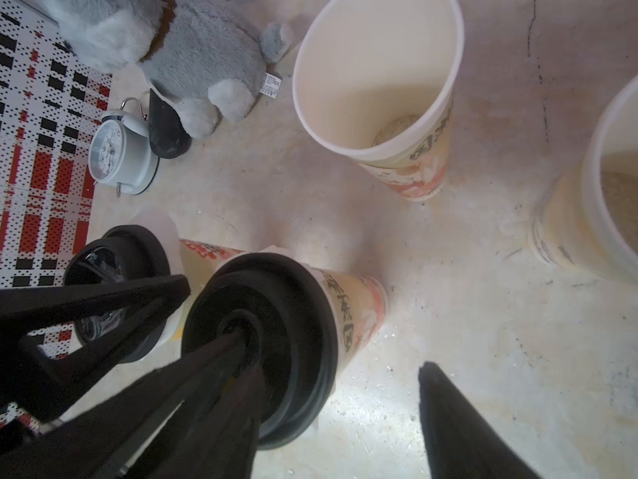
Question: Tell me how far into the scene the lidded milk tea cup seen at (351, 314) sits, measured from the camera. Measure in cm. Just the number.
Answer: 17.0

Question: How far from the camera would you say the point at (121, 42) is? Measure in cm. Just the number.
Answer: 28.9

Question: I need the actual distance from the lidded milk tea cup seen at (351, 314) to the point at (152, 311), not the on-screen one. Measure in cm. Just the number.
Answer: 11.3

